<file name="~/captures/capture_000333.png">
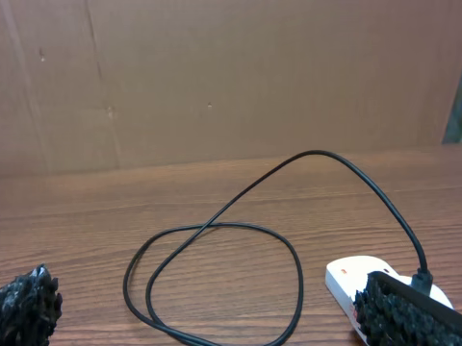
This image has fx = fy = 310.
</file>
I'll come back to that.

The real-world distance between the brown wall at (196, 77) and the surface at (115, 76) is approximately 5.8 inches.
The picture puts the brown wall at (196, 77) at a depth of 22.4 inches.
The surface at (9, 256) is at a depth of 15.3 inches.
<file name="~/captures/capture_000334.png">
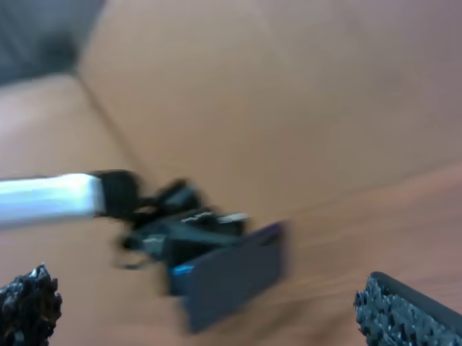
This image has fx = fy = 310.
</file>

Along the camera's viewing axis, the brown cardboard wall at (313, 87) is 24.8 inches out.
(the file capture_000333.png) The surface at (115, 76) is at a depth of 21.9 inches.
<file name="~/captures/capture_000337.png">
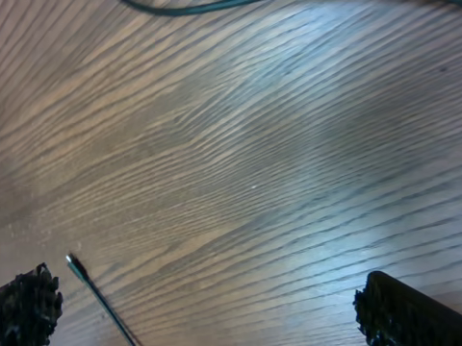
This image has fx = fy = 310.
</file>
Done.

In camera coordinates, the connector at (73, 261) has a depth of 12.3 inches.
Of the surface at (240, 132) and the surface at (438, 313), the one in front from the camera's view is the surface at (438, 313).
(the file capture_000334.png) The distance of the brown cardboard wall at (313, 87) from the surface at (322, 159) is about 6.4 inches.
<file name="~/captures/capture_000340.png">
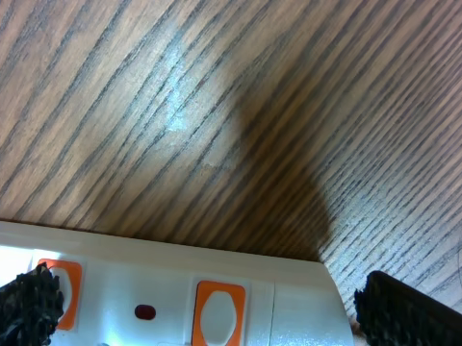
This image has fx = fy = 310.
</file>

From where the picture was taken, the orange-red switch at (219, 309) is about 3.9 inches away.
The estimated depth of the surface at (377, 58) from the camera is 4.0 inches.
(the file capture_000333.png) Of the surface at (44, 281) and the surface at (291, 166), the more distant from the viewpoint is the surface at (291, 166).
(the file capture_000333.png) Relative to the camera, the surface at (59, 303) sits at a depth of 3.7 inches.
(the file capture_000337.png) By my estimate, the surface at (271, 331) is 10.3 inches from the camera.
